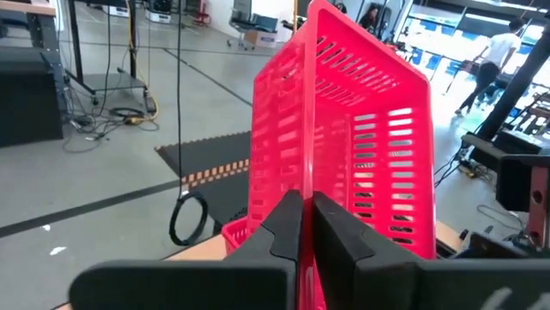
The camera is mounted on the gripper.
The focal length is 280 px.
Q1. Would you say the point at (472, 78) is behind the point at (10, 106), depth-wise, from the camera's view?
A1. Yes

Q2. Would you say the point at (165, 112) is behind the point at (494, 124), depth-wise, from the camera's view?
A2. Yes

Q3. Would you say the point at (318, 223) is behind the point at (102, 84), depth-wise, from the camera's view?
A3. No

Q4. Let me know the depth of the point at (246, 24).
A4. About 5.86 metres

